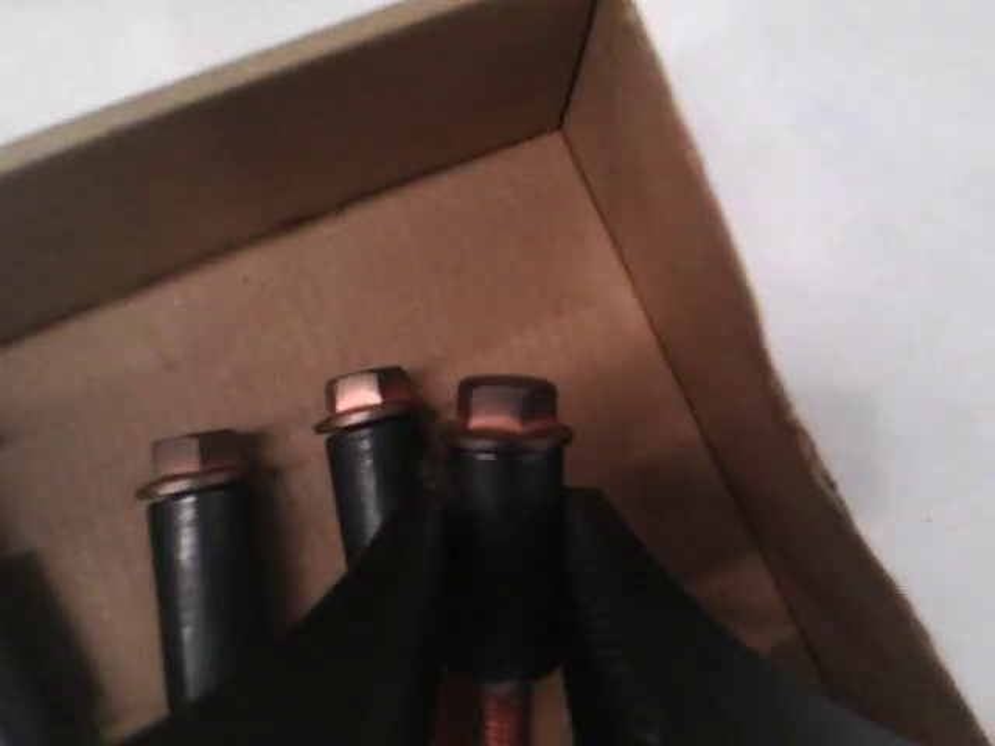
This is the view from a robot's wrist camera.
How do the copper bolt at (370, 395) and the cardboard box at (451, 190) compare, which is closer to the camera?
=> copper bolt
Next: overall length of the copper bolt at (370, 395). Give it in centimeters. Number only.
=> 1.5
